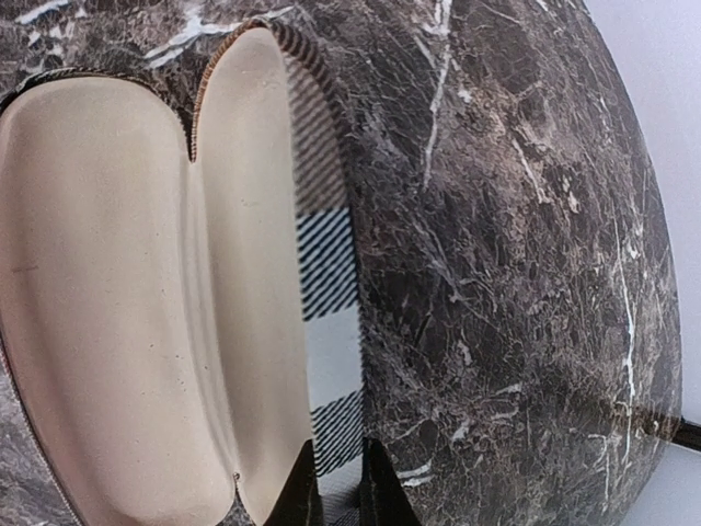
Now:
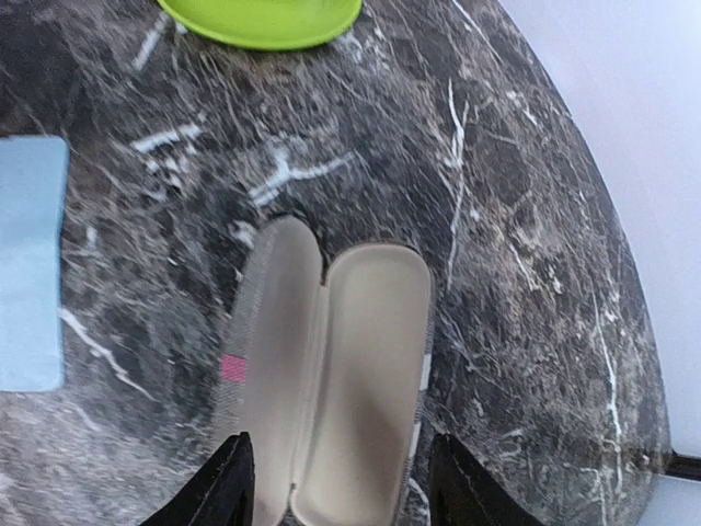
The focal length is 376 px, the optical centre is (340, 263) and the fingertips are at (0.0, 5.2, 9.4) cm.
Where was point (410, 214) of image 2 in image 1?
[371, 82]
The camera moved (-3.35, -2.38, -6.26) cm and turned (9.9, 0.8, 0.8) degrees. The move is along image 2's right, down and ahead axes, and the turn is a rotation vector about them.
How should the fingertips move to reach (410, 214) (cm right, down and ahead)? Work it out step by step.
Same point in image 1: (371, 82)
Lens distortion: too large to triangulate
Estimated depth: about 23.5 cm
Right of the camera = (x - centre x) * depth / focal length = (410 - 340) * 23.5 / 376 = 4.4 cm
Down from the camera = (y - centre y) * depth / focal length = (214 - 263) * 23.5 / 376 = -3.1 cm
From the fingertips = (right, down, depth) - fingertips = (4.4, -3.1, 23.5) - (0.0, 5.2, 9.4) = (4.4, -8.3, 14.1) cm
Between the fingers? no
